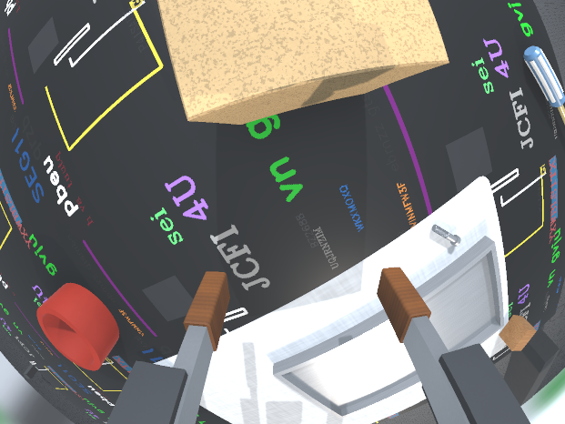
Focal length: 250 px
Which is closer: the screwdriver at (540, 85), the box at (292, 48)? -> box
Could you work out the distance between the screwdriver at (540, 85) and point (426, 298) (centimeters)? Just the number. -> 24.3
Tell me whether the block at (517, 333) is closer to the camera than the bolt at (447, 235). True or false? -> False.
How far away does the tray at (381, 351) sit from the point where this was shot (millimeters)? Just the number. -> 226
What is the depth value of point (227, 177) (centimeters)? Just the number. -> 17.3
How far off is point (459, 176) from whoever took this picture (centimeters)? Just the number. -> 17.1
